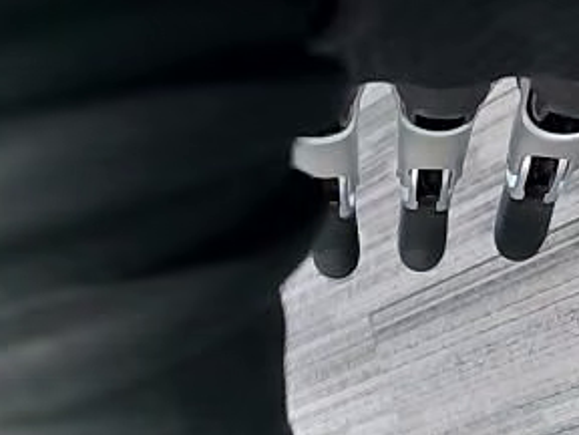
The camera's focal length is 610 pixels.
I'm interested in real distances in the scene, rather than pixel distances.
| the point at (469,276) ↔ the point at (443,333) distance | 0.067 meters |
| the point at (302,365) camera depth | 0.731 meters |
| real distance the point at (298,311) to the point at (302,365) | 0.067 meters |
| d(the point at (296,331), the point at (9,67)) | 0.720 meters |
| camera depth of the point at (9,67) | 0.044 meters |
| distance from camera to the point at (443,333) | 0.634 meters |
